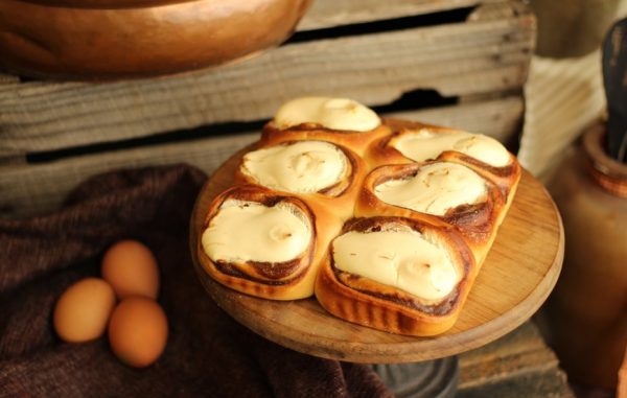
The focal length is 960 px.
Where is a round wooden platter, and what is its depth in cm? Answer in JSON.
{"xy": [475, 323], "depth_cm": 59.6}
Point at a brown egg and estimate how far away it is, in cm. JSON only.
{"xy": [138, 331], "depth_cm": 75.6}
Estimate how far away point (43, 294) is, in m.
0.800
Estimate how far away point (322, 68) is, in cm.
86.8
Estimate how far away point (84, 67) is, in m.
0.520
